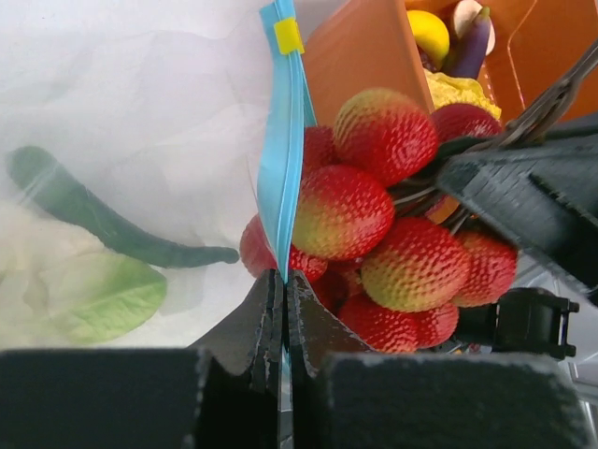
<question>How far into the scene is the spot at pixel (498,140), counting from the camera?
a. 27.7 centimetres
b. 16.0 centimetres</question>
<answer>b</answer>
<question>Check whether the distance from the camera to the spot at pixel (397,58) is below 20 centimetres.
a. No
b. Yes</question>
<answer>a</answer>
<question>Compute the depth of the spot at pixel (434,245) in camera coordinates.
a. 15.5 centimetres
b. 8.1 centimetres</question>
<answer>a</answer>
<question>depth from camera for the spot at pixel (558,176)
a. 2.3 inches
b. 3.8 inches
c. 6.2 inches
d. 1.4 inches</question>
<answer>c</answer>
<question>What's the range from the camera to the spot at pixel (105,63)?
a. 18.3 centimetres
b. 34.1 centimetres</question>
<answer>b</answer>
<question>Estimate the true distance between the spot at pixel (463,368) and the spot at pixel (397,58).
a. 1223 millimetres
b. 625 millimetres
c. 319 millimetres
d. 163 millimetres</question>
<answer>c</answer>
